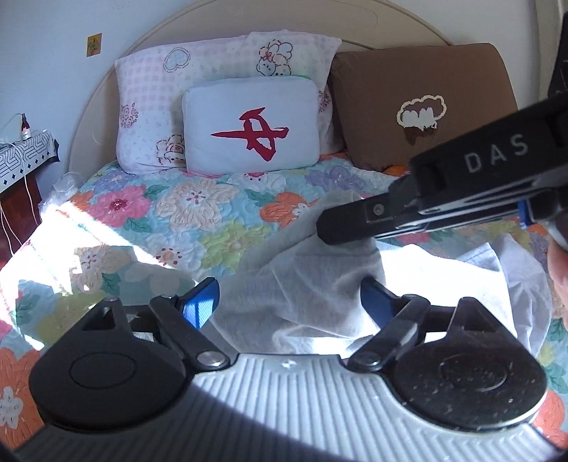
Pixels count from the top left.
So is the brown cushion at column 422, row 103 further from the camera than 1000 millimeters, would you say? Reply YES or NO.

NO

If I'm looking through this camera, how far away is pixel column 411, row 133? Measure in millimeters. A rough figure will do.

616 millimeters

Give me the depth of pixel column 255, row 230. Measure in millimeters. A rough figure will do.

471 millimeters

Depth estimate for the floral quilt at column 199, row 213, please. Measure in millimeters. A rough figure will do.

502 millimeters

